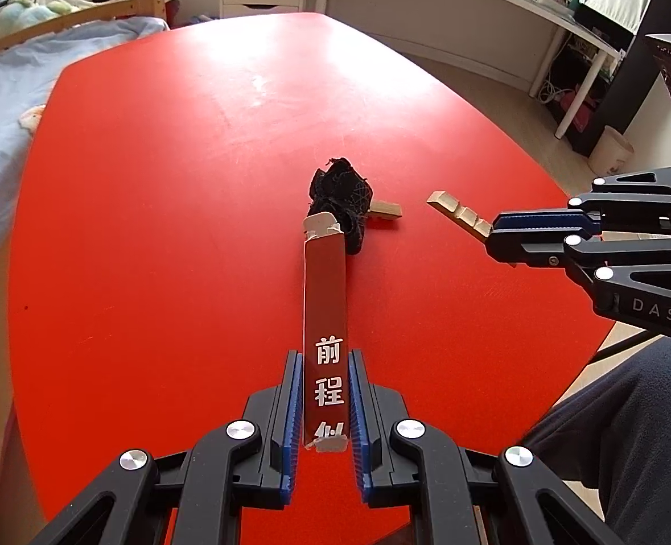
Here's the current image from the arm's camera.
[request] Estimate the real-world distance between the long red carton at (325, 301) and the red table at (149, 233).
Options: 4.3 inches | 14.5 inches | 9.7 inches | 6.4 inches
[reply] 6.4 inches
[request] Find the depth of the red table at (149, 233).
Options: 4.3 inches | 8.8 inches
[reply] 8.8 inches
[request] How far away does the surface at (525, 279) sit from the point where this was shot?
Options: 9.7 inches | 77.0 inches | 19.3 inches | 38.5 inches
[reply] 9.7 inches
